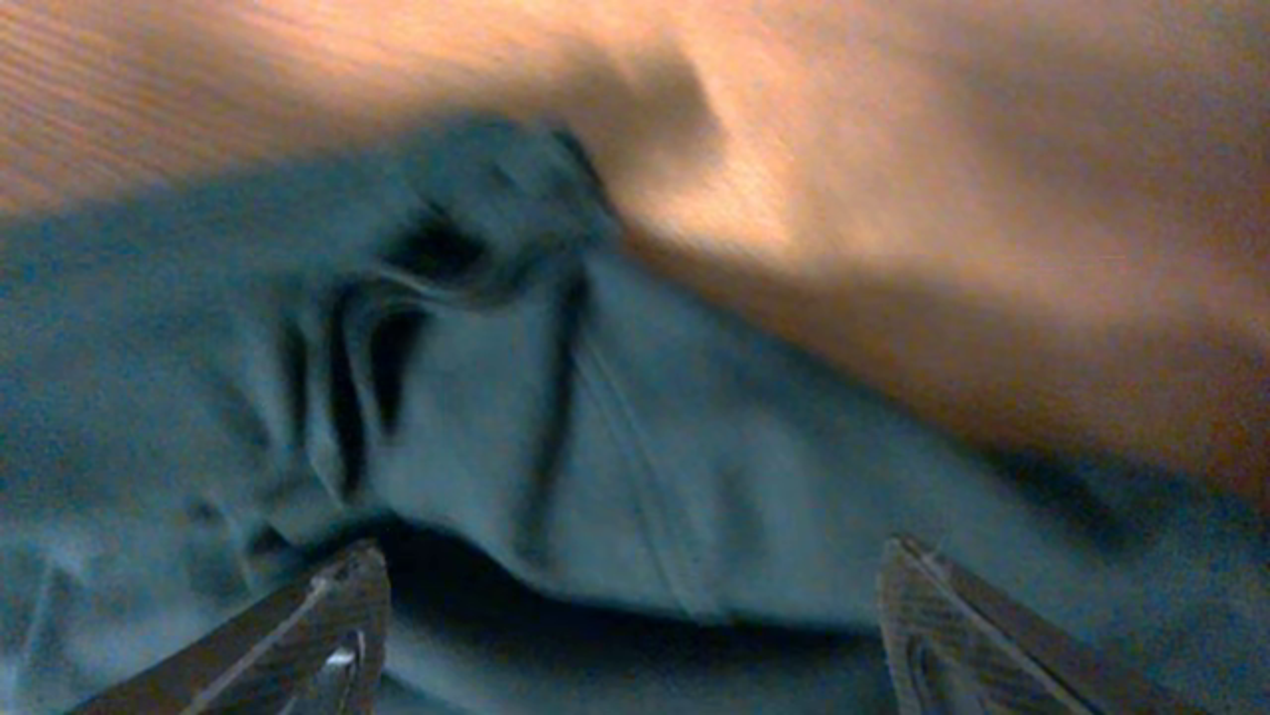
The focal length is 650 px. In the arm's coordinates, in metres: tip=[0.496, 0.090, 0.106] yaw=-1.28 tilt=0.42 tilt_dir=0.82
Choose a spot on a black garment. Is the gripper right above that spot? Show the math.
Black garment: at (389, 334)
Going straight down, the gripper lands at: (706, 448)
Gap right in the picture ≈ -0.106 m
Gap up in the picture ≈ 0.034 m
Picture right, in the arm's axes = (cos(yaw), sin(yaw)) = (cos(-1.28), sin(-1.28)) = (0.287, -0.958)
Picture up, in the arm's axes = (-sin(yaw), cos(yaw)) = (0.958, 0.287)
Move = gap right · picture right + gap up · picture up = -0.106 · (0.287, -0.958) + 0.034 · (0.958, 0.287) = (0.002, 0.111) m
Goal = tip + move = (0.496, 0.090) + (0.002, 0.111) = (0.498, 0.201) m
Length of the move = √(0.002² + 0.111²) = 0.111 m
Lined up (within 0.02 m)? 0.111 ≥ 0.02, so no
